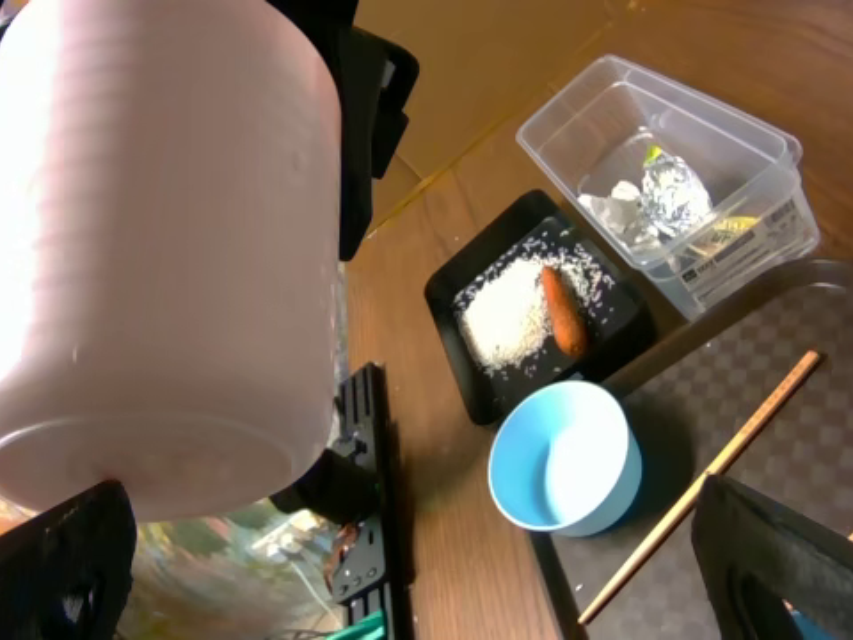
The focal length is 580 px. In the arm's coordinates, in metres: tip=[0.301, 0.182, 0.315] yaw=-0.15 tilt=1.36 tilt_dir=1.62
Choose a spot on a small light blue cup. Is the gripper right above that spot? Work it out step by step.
Small light blue cup: pixel (566, 463)
Spot straight below the gripper: below the image
Offset right in the image ≈ -0.114 m
Offset up in the image ≈ 0.228 m
Image right, in the arm's axes = (cos(yaw), sin(yaw)) = (cos(-0.15), sin(-0.15)) = (0.989, -0.149)
Image up, in the arm's axes = (-sin(yaw), cos(yaw)) = (0.149, 0.989)
Move = offset right × image right + offset up × image up = -0.114 × (0.989, -0.149) + 0.228 × (0.149, 0.989) = (-0.079, 0.242) m
New position = tip + move = (0.301, 0.182) + (-0.079, 0.242) = (0.222, 0.424) m
Distance to move = √((-0.079)² + 0.242²) = 0.255 m
Lined up (within 0.02 m)? 0.255 ≥ 0.02, so no
